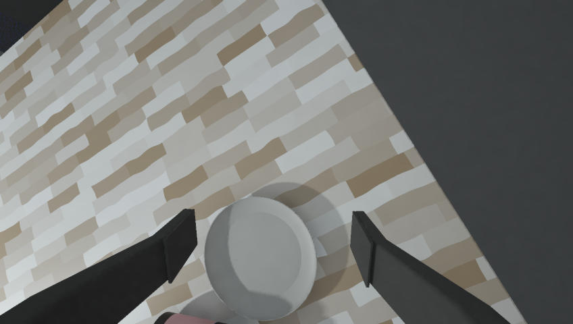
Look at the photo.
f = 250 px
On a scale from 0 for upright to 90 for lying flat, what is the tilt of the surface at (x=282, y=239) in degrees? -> 90
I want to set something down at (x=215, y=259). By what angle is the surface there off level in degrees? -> 21
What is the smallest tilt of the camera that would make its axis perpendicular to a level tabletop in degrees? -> 16
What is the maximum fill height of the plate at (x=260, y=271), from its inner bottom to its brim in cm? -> 1.4
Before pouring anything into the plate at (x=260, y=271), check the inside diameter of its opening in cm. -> 15.9
